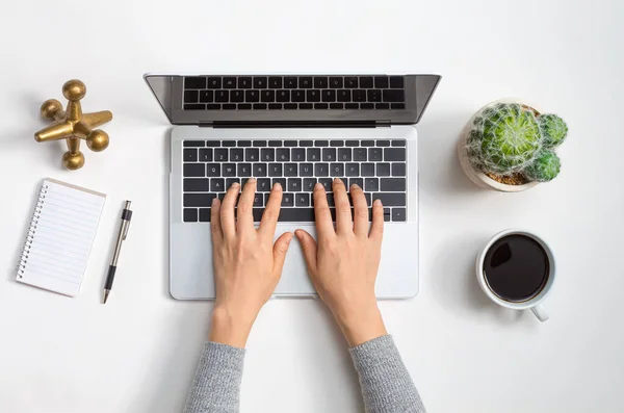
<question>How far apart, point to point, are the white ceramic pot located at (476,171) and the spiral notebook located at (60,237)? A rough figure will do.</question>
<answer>20 in</answer>
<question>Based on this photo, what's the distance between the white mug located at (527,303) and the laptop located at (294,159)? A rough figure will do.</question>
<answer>13 in</answer>
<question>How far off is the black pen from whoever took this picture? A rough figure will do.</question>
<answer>36 in</answer>
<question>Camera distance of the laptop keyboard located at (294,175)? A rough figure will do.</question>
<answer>36 in</answer>
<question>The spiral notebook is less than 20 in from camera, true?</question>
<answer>nope</answer>
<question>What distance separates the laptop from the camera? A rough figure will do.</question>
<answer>36 in</answer>
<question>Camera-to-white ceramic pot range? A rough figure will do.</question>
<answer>35 in</answer>
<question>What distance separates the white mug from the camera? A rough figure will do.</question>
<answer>35 in</answer>
